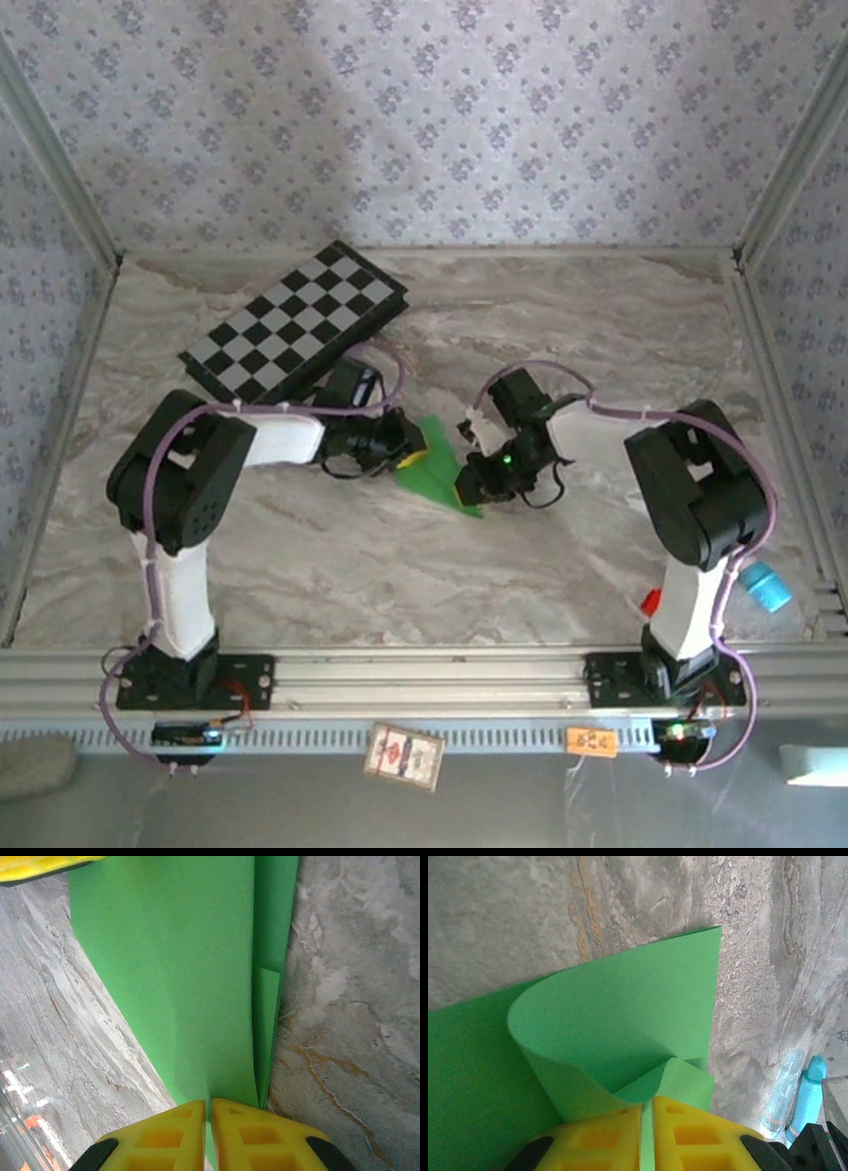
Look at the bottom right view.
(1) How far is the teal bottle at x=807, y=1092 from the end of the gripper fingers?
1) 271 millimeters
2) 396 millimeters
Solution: 2) 396 millimeters
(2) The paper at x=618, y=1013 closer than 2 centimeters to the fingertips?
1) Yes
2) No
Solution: 2) No
